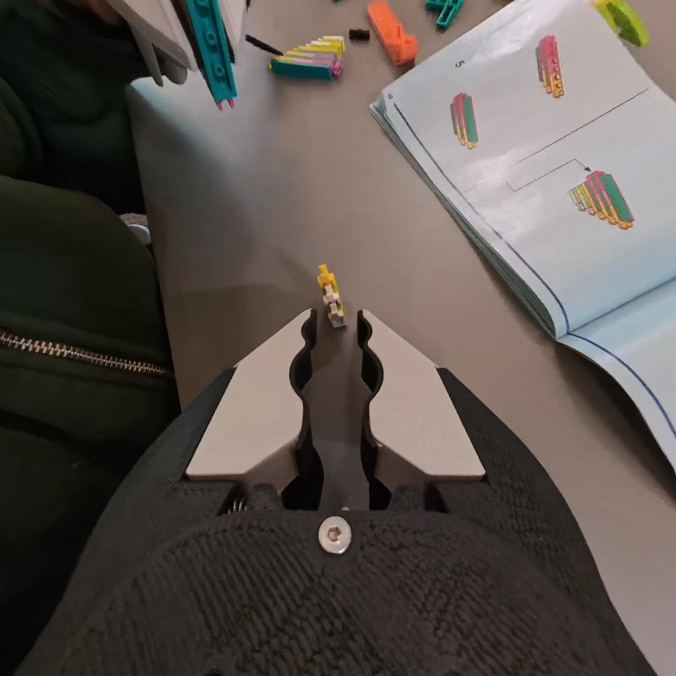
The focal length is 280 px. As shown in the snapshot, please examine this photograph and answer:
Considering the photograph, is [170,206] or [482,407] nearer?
[482,407]

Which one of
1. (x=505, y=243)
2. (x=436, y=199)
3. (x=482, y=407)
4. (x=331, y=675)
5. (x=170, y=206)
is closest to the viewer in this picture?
(x=331, y=675)

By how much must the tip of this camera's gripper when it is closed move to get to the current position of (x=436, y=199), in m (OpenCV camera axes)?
(0.061, -0.072, 0.023)

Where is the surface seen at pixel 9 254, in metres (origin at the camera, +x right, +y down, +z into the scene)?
(-0.143, -0.036, 0.123)

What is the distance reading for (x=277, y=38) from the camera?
23.6cm

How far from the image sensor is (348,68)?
21.6 cm

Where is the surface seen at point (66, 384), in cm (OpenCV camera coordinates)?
(-12.5, 2.1, 13.0)

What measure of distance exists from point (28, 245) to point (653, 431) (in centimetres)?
28.3

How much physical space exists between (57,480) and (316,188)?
206 millimetres

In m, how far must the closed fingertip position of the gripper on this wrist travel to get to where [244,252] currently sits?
0.08

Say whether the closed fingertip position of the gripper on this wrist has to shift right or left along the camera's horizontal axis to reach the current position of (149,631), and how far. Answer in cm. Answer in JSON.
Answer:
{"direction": "left", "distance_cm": 2.6}

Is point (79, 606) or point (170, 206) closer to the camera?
point (79, 606)

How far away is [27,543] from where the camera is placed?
113 mm

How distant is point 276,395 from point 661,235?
20.0cm

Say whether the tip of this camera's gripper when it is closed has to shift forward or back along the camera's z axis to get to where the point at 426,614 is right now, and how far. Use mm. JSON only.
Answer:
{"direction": "back", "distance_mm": 112}

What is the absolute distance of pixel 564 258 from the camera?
14.5 centimetres

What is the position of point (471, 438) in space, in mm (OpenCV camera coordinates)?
(34, 25, 71)

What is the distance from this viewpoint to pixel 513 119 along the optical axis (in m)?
0.17

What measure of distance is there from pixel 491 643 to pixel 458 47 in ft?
0.91

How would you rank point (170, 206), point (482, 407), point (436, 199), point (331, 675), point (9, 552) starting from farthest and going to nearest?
point (170, 206), point (436, 199), point (9, 552), point (482, 407), point (331, 675)

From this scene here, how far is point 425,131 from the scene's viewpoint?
0.602ft

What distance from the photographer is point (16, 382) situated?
0.12 meters

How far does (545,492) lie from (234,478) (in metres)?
0.07

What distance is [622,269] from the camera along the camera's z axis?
14.0 cm

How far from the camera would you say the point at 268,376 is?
0.302 ft

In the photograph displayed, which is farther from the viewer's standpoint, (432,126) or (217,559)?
(432,126)

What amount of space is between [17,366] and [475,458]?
0.17 meters
